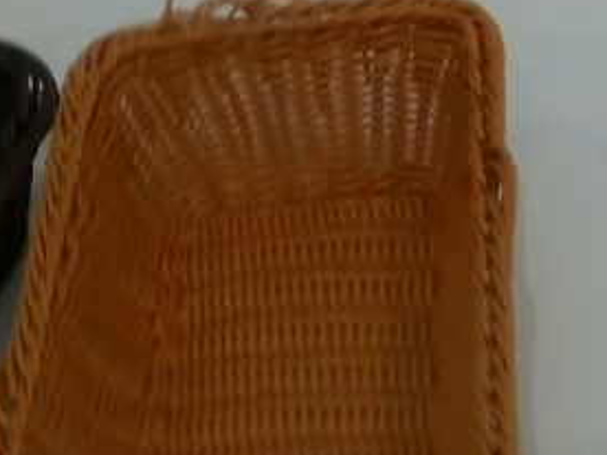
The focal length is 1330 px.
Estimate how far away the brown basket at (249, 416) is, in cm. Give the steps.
Actual size ~ 19.9 cm
Edge pixels: (23, 295), (510, 331)
Size in pixels = sqrt((510 - 23)**2 + (331 - 295)**2) = 488 px
Distance from the camera = focal length * actual size / size in pixels = 1330 * 19.9 / 488 = 54.2 cm
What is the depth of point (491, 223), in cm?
52.0
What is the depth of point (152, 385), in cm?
60.5
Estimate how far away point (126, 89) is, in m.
0.613
